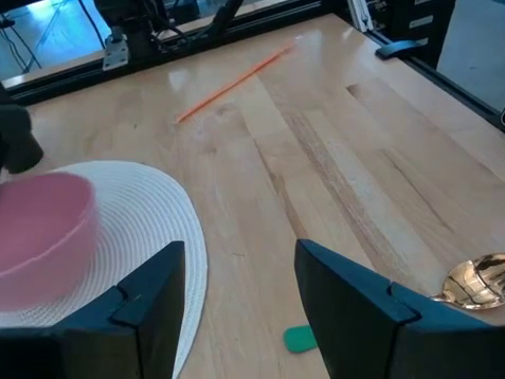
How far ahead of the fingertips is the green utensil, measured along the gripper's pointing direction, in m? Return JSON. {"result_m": 0.112}
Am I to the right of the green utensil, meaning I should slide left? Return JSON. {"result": false}
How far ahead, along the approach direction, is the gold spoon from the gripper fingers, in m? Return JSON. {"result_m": 0.112}
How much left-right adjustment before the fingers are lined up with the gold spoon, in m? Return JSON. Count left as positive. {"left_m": -0.193}
